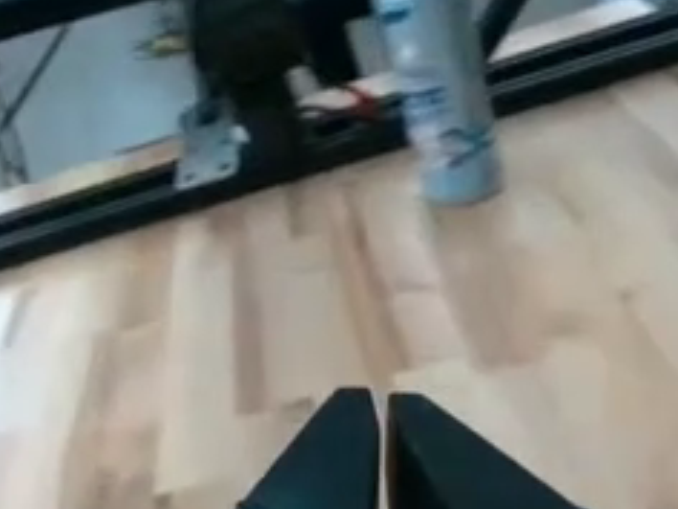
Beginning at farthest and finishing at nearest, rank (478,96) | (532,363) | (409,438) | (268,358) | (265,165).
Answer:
(265,165) > (478,96) > (268,358) > (532,363) > (409,438)

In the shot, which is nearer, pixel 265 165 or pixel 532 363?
pixel 532 363

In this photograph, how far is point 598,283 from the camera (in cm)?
53.1

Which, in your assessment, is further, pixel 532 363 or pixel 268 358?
pixel 268 358

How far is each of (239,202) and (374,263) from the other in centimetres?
17.6

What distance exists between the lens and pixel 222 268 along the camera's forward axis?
662 mm

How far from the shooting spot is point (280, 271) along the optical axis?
636 millimetres

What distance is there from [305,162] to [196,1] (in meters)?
0.16

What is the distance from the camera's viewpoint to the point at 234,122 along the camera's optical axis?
75.3cm

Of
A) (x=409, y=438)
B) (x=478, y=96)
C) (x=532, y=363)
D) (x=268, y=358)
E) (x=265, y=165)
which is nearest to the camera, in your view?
(x=409, y=438)

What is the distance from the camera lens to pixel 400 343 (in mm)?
532

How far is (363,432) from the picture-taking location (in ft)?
0.30

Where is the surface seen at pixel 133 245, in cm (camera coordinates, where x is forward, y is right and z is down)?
(73.4, -16.4, -0.7)

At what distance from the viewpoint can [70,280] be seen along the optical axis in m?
0.71

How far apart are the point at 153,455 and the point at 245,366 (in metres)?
0.08

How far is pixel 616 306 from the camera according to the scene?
508mm

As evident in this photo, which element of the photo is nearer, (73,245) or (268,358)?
(268,358)

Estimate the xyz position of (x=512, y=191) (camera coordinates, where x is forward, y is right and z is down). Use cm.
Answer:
(64.4, 11.8, -4.3)

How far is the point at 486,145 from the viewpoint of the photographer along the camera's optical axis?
635 millimetres

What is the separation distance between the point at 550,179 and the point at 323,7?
48.5 centimetres

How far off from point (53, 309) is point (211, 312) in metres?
0.14

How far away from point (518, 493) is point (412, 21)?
1.751 feet

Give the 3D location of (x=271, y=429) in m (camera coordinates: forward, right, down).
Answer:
(0.496, -0.037, 0.094)
